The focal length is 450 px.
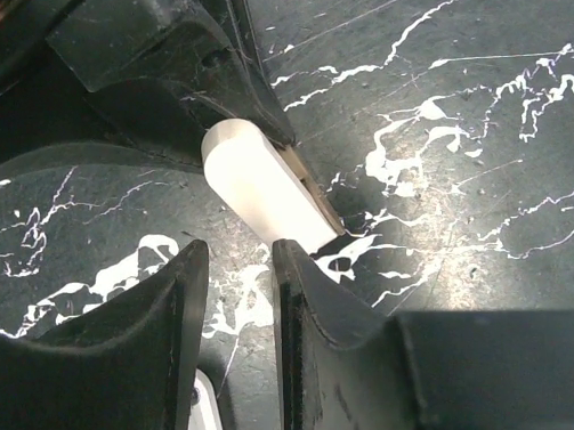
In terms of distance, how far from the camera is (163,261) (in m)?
0.116

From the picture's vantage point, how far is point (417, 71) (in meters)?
0.185

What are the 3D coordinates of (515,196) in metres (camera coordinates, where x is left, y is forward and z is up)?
(-0.090, 0.181, 0.007)

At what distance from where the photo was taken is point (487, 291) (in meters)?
0.184

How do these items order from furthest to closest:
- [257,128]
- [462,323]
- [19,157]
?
[257,128] → [19,157] → [462,323]

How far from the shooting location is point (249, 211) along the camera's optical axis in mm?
160

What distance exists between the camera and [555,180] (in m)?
0.178

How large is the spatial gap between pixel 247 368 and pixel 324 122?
0.115m

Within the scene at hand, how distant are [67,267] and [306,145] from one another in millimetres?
132

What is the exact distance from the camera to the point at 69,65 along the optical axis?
0.257 ft

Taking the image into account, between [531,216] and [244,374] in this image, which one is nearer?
[531,216]

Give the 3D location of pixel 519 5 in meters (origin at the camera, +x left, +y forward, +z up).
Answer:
(-0.092, 0.177, 0.083)

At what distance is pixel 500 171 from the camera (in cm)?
18.1

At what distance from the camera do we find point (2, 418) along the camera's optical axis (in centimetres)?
4.1

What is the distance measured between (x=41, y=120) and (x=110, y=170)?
0.358 feet

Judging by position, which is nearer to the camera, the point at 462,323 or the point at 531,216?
the point at 462,323

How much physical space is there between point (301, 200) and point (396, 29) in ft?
0.281

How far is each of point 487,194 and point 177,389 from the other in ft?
0.452

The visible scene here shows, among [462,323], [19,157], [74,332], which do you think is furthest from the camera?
[19,157]

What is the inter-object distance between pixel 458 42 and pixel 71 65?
0.156 m

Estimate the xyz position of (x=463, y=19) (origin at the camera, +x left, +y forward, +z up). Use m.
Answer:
(-0.072, 0.181, 0.079)

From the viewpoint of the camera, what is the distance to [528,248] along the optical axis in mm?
181
